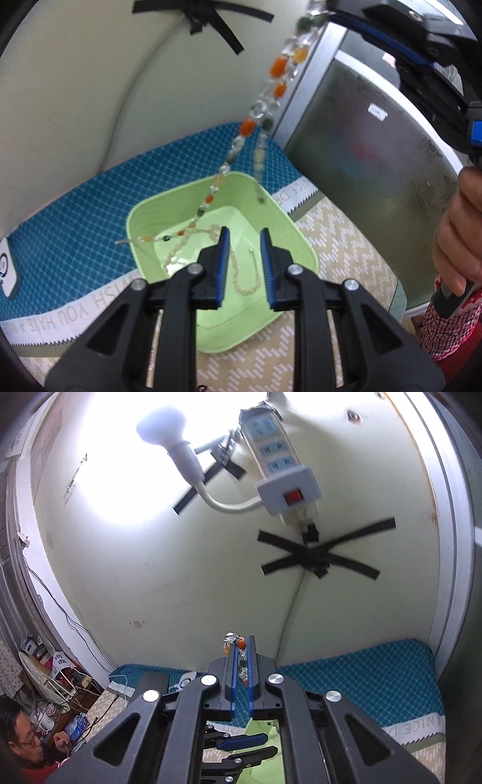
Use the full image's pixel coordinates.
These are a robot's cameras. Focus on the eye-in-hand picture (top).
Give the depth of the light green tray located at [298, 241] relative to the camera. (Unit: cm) I'd estimate 20.9 centimetres.
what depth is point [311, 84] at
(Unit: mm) It's 327 millimetres away.
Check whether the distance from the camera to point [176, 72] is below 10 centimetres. No.
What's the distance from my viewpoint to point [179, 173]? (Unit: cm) Roughly 27.4 centimetres from the viewpoint.
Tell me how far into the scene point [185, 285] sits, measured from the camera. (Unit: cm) Maybe 6.9 centimetres.
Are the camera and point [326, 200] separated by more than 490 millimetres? No.
